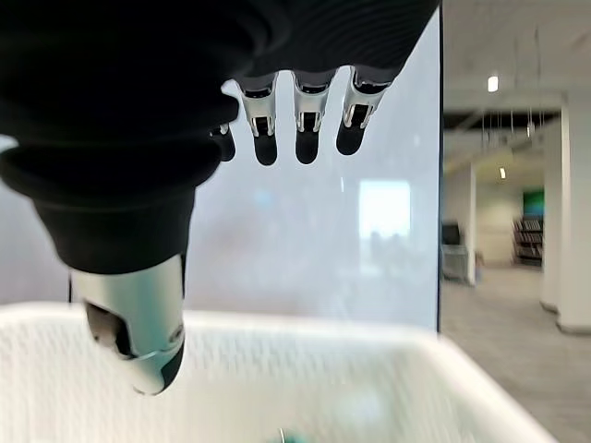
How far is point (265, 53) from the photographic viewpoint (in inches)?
2.49

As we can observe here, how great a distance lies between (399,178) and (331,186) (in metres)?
0.105

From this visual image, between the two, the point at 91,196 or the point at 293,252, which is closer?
the point at 91,196

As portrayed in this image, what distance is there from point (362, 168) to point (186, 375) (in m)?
0.370

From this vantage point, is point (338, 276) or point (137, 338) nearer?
point (137, 338)

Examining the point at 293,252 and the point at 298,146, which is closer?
the point at 298,146

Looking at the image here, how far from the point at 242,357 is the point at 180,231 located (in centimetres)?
23.0

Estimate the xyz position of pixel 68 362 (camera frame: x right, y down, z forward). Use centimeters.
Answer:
(-19.5, 11.7, 26.9)

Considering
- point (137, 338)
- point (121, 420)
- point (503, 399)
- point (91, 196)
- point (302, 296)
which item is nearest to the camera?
point (91, 196)

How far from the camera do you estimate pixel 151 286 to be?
0.063m

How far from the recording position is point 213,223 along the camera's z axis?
18.64 inches

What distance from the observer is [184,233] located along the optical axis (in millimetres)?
65

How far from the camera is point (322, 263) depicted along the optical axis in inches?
18.03

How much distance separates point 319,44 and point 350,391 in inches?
10.57

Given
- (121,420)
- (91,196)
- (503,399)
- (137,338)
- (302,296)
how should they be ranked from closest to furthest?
(91,196) < (137,338) < (503,399) < (121,420) < (302,296)

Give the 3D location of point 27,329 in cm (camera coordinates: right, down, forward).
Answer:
(-23.0, 8.6, 26.4)

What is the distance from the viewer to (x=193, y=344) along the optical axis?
0.265 metres

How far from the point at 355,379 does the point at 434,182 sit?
330 mm

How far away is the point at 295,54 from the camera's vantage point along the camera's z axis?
0.071m

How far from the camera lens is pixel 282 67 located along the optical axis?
3.04 inches

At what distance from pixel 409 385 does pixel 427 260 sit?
0.252 meters

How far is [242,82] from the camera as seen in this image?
0.122 m

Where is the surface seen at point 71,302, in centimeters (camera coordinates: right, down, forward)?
(-33.8, 10.9, 47.2)
